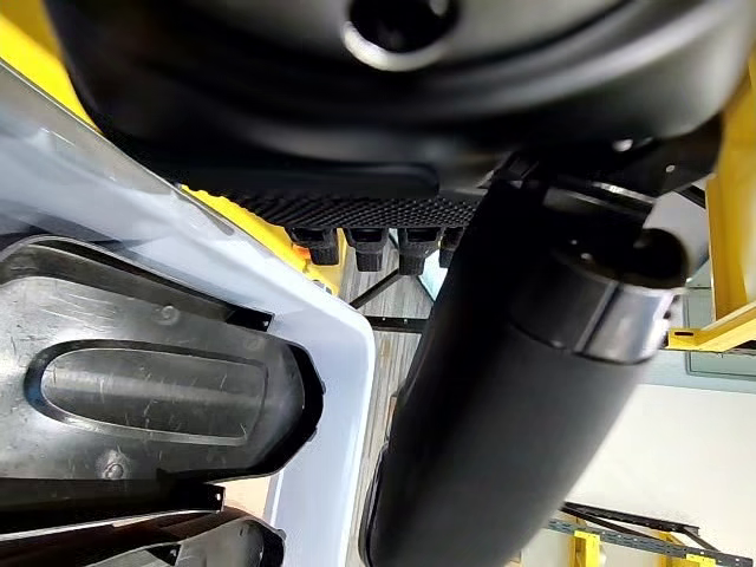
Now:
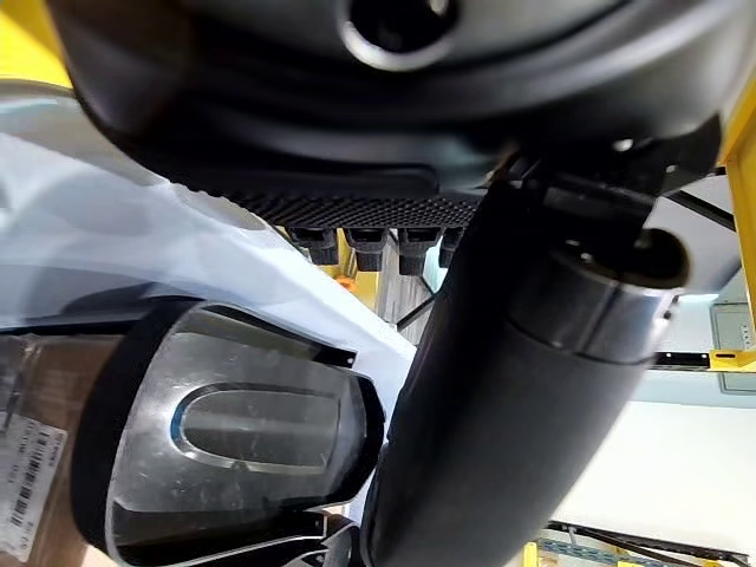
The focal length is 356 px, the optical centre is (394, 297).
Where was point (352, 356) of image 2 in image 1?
[268, 318]
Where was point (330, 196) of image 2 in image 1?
on the gripper
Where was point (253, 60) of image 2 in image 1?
on the gripper
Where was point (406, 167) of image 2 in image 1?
on the gripper
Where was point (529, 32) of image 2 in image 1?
on the gripper
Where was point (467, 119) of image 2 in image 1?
on the gripper
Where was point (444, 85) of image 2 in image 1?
on the gripper
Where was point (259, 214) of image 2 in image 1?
on the gripper
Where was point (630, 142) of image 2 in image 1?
on the gripper
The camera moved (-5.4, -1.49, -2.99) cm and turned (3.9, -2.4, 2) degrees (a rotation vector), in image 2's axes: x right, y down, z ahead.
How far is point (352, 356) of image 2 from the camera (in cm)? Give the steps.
Same point in image 1: (268, 318)
Lens distortion: small
Corrected for the turn = (268, 318) rotated by (-3.9, 2.4, -2) degrees = (285, 346)
Shift in x = 285 - 352 = -67 px
Pixels from centre = 285 - 394 = -109 px
Depth = (focal length × move right - pixels from centre × move ahead) / shift = (356 × (-5.4) - (-109) × (-2.99)) / (-67) = (-1922.4 - 325.91) / (-67) = -2248.31 / (-67) = 33.6 cm
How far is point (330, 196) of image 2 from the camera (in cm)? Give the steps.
Same point in image 1: it moves with the camera, so can't triangulate
Depth ≈ 7.2 cm
